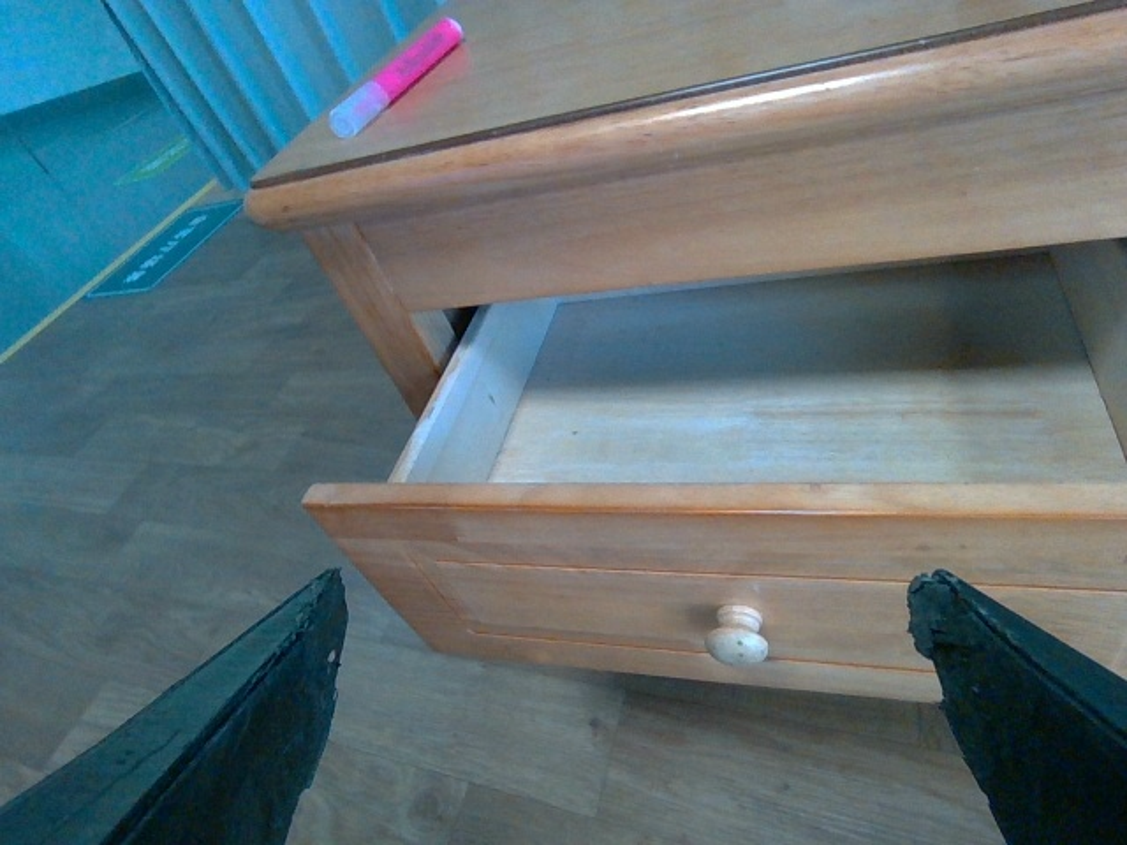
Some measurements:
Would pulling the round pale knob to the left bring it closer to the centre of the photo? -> yes
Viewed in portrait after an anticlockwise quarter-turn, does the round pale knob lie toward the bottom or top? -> top
